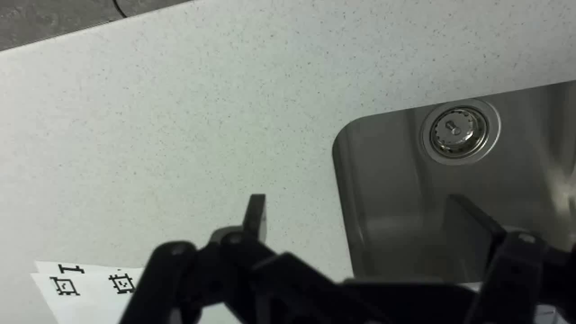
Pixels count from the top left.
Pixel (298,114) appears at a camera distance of 37.2 cm.
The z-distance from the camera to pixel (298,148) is 39.0 cm.
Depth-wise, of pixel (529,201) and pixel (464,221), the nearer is pixel (464,221).
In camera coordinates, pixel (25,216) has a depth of 49.1 cm.
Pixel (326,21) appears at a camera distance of 32.7 cm.
